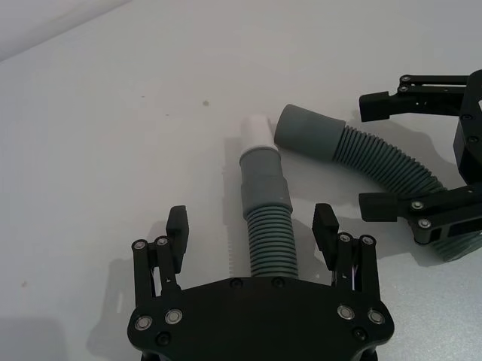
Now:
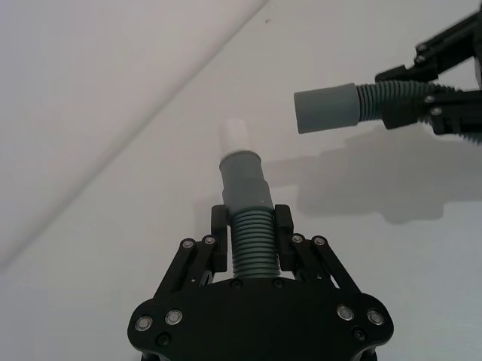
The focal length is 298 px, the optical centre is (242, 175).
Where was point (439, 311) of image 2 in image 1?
[397, 270]
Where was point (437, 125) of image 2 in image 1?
moved
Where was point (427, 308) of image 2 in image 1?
[386, 266]
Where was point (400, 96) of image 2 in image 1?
moved
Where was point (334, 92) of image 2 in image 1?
moved
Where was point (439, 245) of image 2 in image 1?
hidden
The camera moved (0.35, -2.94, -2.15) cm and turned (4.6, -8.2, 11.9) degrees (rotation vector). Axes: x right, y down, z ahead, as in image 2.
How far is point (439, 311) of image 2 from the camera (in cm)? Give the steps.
In image 1: (397, 270)
Lens distortion: small
Corrected for the turn = (397, 270) rotated by (-4.6, 8.2, -11.9) degrees = (483, 264)
Disparity in y = 264 − 311 = -47 px
Pixels from centre = 264 − 175 = 89 px
Depth = (focal length × move down − pixels from centre × move ahead) ÷ disparity = (298 × (-2.94) − 89 × (-2.15)) ÷ (-47) = (-876.12 − (-191.35)) ÷ (-47) = -684.77 ÷ (-47) = 14.6 cm
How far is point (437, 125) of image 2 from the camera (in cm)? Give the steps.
In image 1: it moved, so can't triangulate
Depth ≈ 13.0 cm
